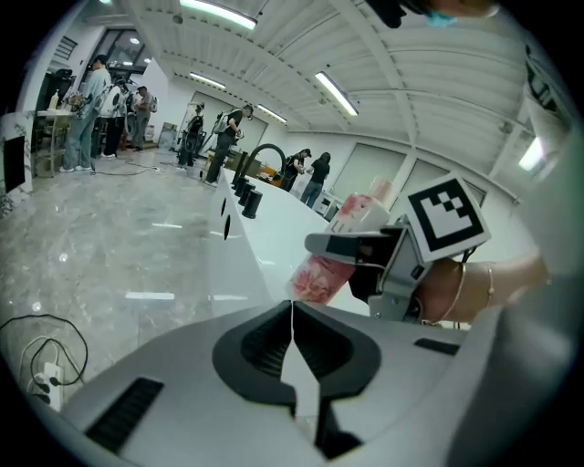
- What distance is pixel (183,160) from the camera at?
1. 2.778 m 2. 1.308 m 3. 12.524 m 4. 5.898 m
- 1. 2.778 m
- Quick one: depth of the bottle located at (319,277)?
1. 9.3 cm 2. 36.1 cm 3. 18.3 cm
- 3. 18.3 cm
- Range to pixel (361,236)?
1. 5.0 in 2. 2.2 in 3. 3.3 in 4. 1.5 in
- 1. 5.0 in
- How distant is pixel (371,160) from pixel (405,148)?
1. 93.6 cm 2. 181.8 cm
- 1. 93.6 cm
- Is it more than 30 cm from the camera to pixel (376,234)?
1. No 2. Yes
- 1. No
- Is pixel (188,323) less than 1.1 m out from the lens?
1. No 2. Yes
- 2. Yes
